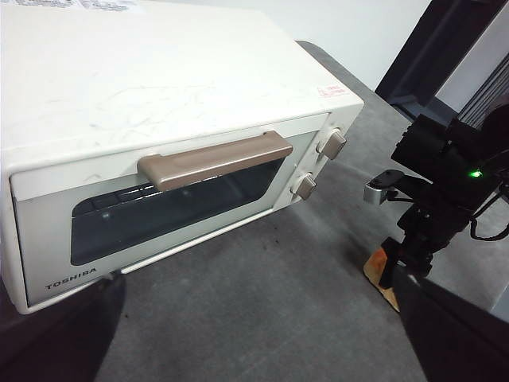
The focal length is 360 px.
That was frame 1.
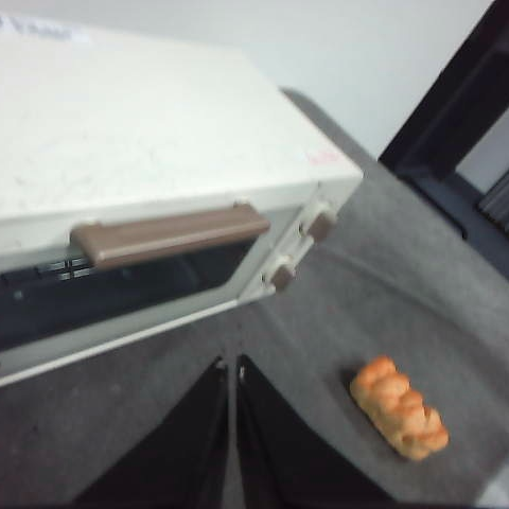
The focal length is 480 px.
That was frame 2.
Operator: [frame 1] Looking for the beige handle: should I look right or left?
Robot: Left.
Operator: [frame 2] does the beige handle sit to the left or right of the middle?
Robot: Left.
